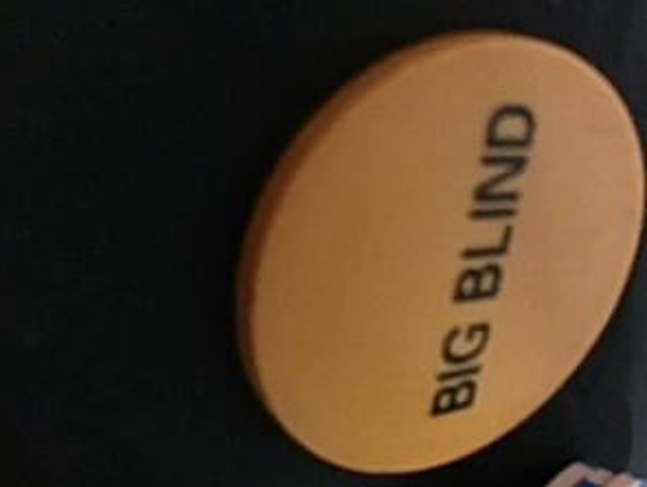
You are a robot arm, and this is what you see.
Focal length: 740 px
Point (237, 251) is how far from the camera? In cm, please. 6.2
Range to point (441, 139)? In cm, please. 6.4
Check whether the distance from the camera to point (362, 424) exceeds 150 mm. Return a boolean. false
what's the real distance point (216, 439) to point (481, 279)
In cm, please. 3.0
